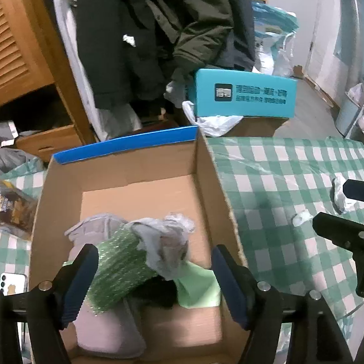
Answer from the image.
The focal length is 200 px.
Estimate how far from the lens the white phone at x=12, y=284 is. [inches] 8.7 in.
Compare the depth of the teal carton at x=243, y=96 and the open cardboard box at x=123, y=143; which is closer to the camera? The open cardboard box.
Give me the depth of the green-checked tablecloth at x=281, y=172. [inches] 14.6 in.
From this vantage point, how far off is the sparkly green cloth at x=120, y=267, in inches? 8.1 in.
Is the surface at x=175, y=87 further away from the camera than the crumpled grey cloth at x=165, y=244? Write 1 for yes and 0 for no. 1
